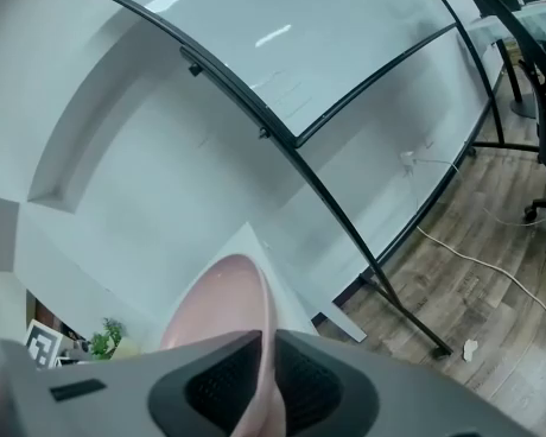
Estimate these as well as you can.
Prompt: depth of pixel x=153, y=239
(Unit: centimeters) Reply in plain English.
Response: Around 64.5 centimetres.

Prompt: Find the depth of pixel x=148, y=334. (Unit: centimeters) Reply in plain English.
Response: Pixel x=148, y=334 sits about 50.7 centimetres away.

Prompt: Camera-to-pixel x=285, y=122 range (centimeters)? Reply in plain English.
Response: That's 36.6 centimetres.

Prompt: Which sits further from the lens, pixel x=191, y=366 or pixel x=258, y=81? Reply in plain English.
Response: pixel x=258, y=81

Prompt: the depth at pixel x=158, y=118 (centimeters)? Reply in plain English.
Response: Approximately 56.7 centimetres.

